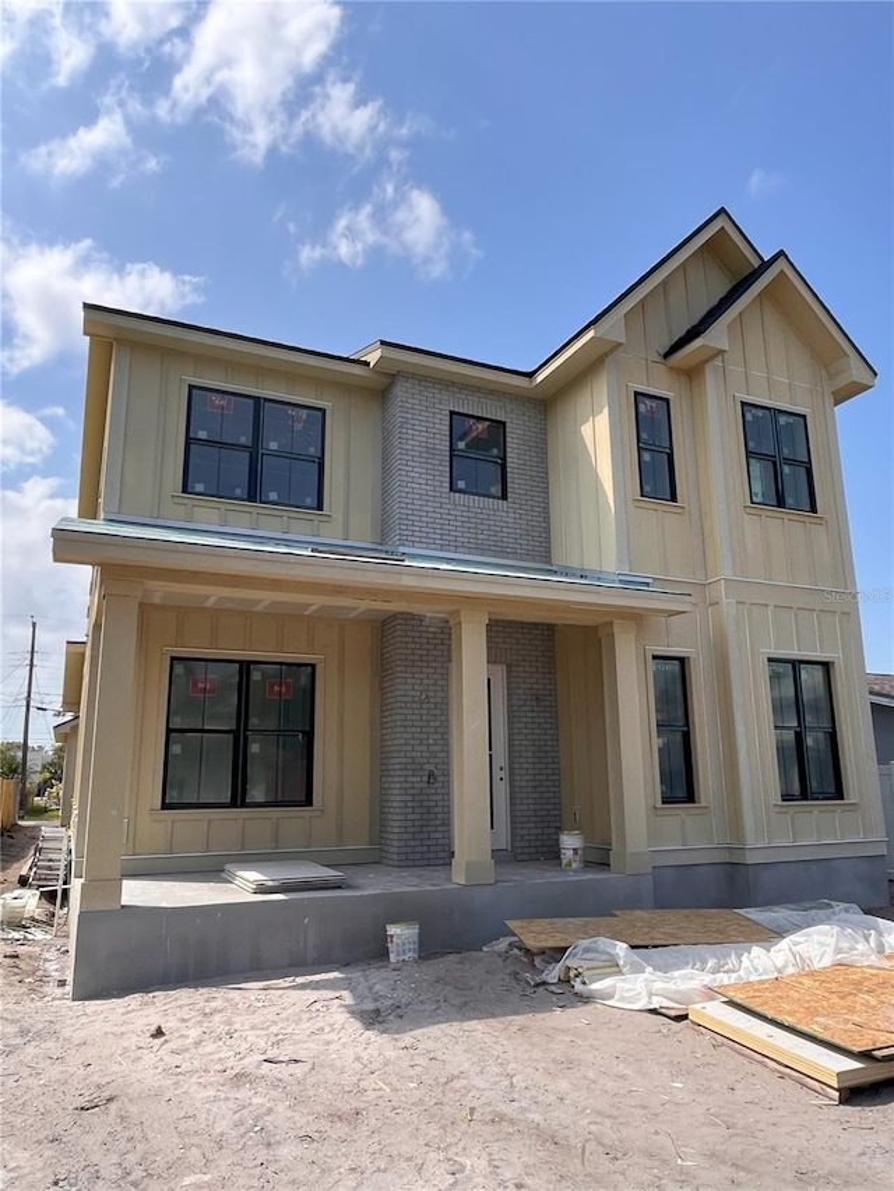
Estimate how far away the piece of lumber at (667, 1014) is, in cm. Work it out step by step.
Edges: (651, 1012), (688, 1015)
Actual size ≈ 28.5 cm
Size in the image = √((688 - 651)² + (1015 - 1012)²) = 37 px
Focal length ≈ 810 px
Depth = focal length × actual size / size in the image = 810 × 28.5 / 37 = 623.9 cm
